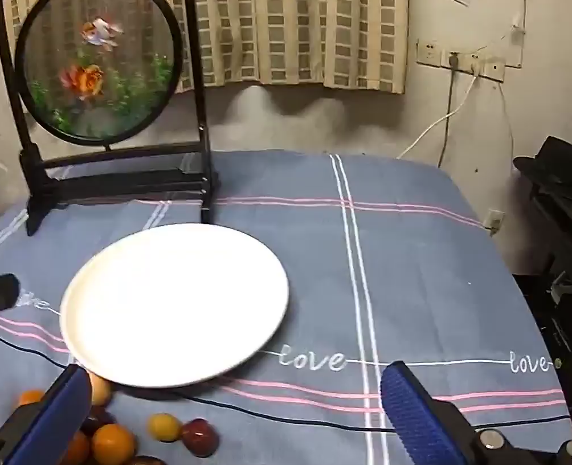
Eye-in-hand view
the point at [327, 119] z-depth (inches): 44.9
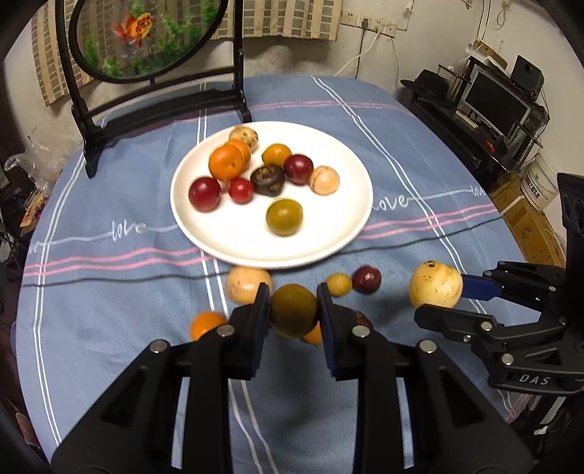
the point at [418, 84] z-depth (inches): 34.6
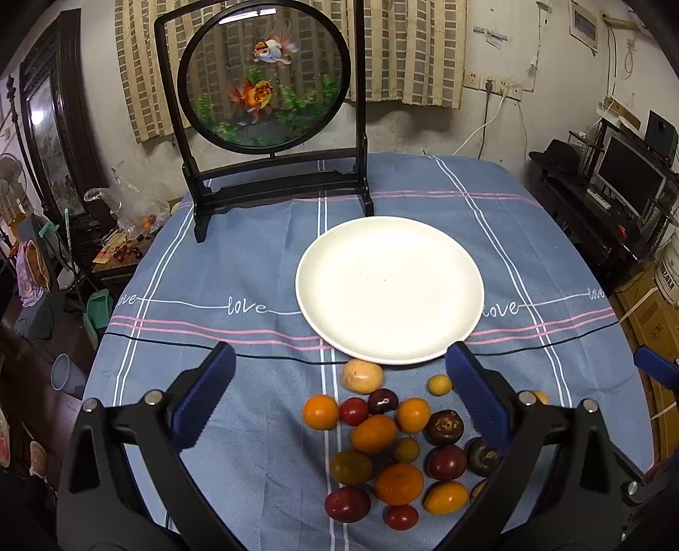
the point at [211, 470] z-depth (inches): 7.7
